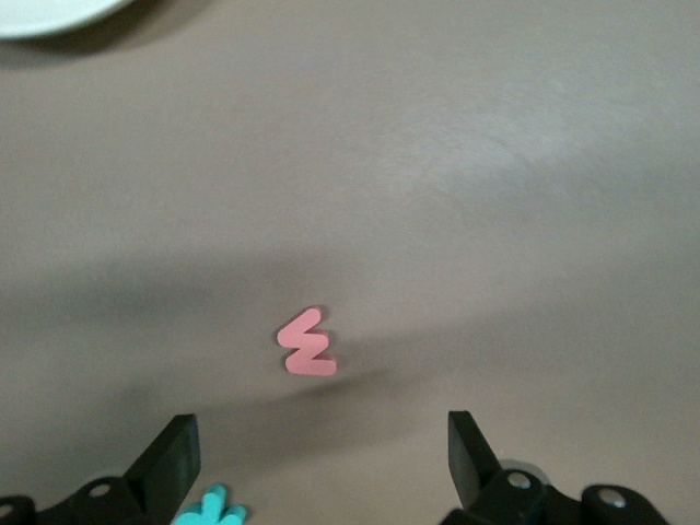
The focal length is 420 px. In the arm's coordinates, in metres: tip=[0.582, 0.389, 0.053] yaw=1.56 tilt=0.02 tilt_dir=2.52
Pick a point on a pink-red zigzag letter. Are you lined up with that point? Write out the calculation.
Pink-red zigzag letter: pixel (307, 343)
Going straight down, the gripper lands at: (328, 372)
Offset right in the picture ≈ -0.010 m
Offset up in the picture ≈ 0.015 m
Picture right, in the arm's axes = (cos(yaw), sin(yaw)) = (cos(1.56), sin(1.56)) = (0.011, 1.000)
Picture up, in the arm's axes = (-sin(yaw), cos(yaw)) = (-1.000, 0.011)
Move = offset right * picture right + offset up * picture up = -0.010 * (0.011, 1.000) + 0.015 * (-1.000, 0.011) = (-0.015, -0.010) m
New position = tip + move = (0.582, 0.389) + (-0.015, -0.010) = (0.567, 0.379) m
Distance to move = sqrt((-0.015)^2 + (-0.010)^2) = 0.018 m
Lined up (within 0.02 m)? 0.018 < 0.02, so yes
